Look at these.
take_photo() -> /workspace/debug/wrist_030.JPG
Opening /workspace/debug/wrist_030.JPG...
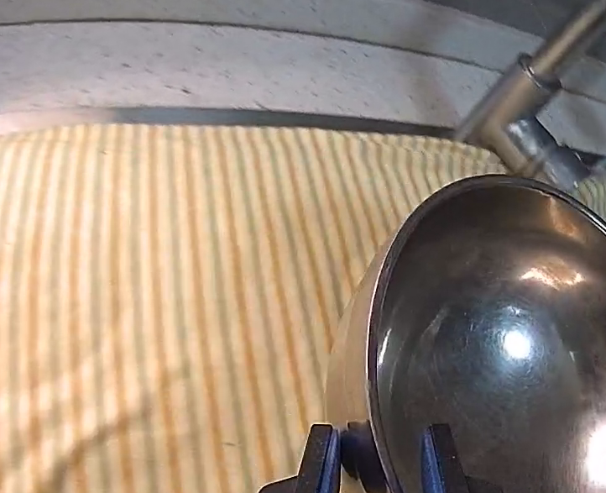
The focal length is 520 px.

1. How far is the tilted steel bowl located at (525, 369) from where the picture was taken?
16.5 cm
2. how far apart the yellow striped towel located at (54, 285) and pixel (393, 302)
14.7 cm
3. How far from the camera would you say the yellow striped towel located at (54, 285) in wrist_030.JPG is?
20.7 cm
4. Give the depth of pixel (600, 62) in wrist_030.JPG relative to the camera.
47.8 cm
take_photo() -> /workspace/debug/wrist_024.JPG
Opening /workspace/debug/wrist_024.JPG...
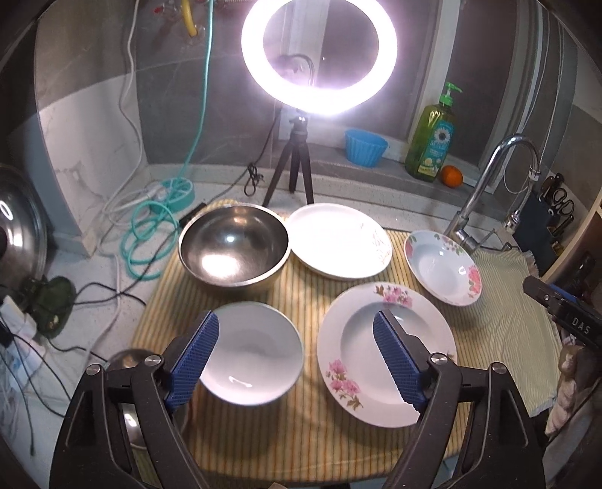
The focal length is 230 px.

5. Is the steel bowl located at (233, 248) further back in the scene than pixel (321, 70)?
No
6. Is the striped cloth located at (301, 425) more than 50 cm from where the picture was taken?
No
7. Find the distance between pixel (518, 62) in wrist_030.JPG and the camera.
29.4 cm
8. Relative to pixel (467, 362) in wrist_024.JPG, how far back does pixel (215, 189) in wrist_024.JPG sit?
27.9 cm
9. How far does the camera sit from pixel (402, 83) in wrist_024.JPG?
46.0 cm
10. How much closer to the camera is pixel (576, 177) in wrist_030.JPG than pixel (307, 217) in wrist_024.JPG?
11.8 cm
